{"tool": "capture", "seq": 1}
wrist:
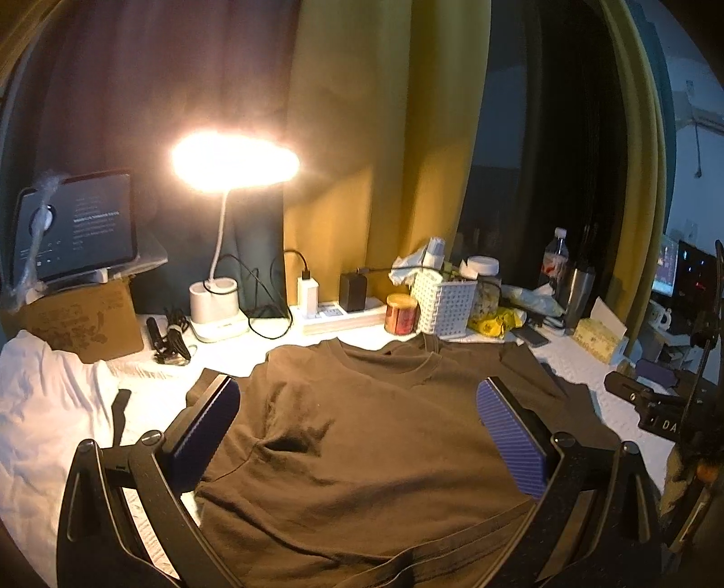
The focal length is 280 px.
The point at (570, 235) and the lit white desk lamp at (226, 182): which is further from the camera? the point at (570, 235)
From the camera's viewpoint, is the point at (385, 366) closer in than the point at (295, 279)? yes
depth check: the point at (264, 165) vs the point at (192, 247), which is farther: the point at (192, 247)
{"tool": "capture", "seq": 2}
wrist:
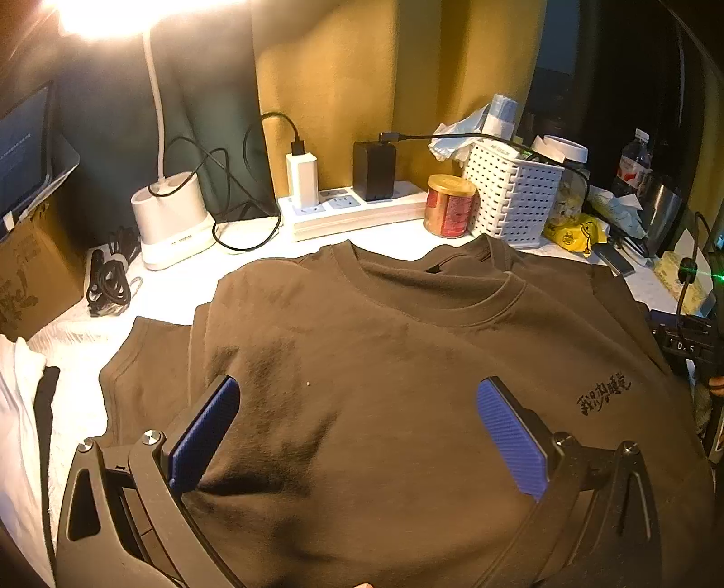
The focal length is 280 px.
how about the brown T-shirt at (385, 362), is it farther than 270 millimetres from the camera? no
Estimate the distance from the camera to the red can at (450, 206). approximately 282 millimetres
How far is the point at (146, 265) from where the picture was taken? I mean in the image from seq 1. approximately 300 millimetres
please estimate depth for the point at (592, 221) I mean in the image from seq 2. approximately 288 millimetres
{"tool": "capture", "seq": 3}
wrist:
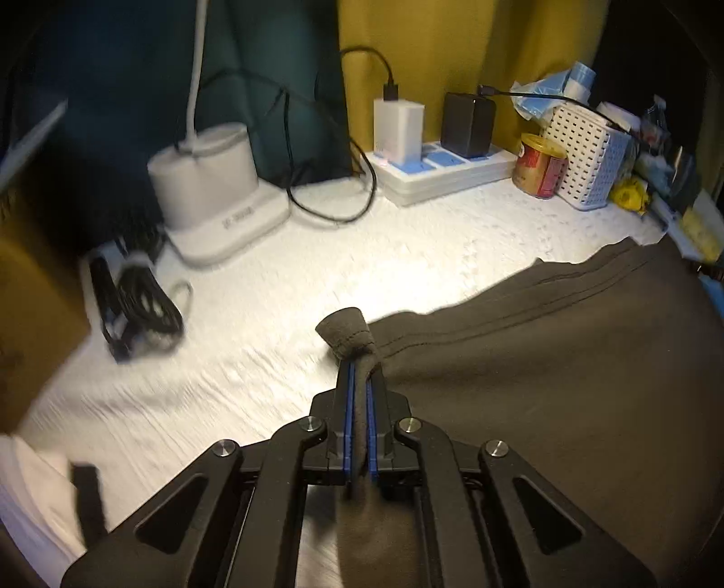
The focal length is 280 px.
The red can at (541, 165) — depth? approximately 225 millimetres
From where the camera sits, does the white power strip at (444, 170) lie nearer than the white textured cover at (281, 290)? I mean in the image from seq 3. no
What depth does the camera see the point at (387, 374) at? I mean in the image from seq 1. approximately 389 millimetres
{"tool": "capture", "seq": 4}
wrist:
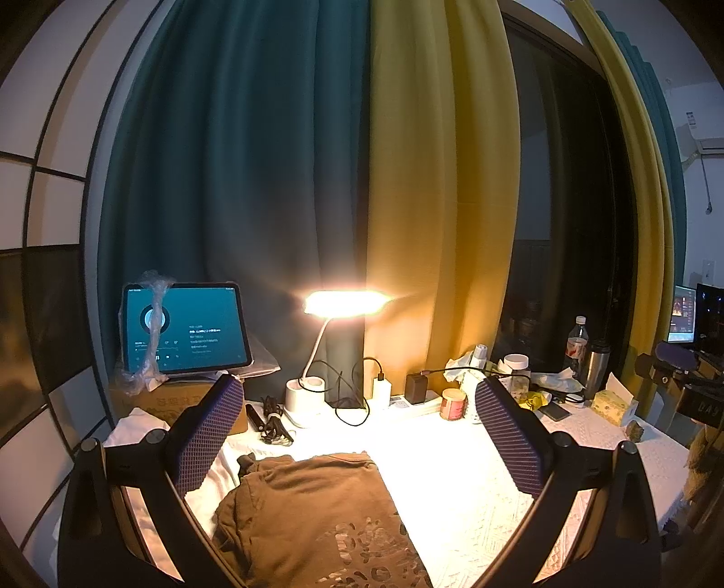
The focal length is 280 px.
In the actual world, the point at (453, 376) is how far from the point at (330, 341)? approximately 300 millimetres
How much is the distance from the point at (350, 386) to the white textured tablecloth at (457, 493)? approximately 357 millimetres
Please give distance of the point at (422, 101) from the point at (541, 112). approximately 997 millimetres
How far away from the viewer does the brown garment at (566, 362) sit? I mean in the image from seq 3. approximately 123 millimetres
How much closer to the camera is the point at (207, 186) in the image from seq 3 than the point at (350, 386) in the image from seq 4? 459 millimetres
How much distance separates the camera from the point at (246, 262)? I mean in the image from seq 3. approximately 183 millimetres
